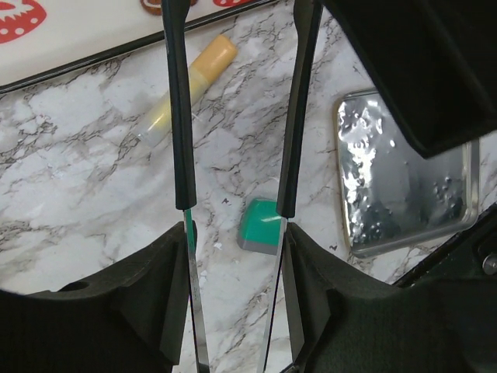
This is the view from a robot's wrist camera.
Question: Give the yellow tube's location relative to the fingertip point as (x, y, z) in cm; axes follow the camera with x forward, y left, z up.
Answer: 11.7, 2.4, 13.5

